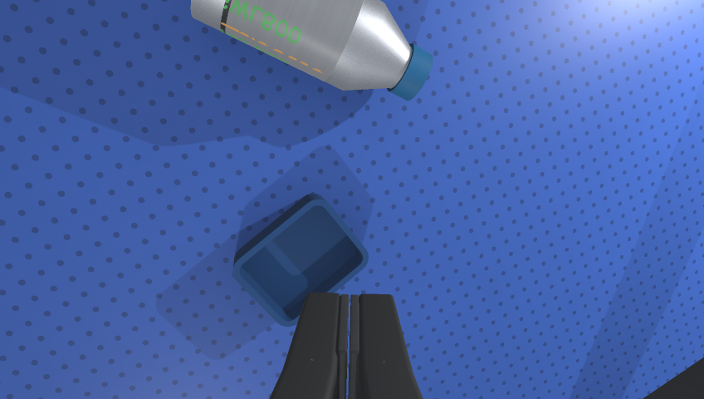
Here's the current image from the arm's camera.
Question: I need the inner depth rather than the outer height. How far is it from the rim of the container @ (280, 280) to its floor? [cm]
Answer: 1.7

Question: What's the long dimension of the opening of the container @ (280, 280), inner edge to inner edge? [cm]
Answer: 6.6

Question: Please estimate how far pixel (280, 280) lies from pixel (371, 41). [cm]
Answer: 16.0

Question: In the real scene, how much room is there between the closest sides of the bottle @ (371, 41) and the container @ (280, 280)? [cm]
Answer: 6.7

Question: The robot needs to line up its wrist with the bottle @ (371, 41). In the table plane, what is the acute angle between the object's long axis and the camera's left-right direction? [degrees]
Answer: 24

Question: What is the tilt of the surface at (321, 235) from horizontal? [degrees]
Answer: 0

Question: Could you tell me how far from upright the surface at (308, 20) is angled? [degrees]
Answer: 75

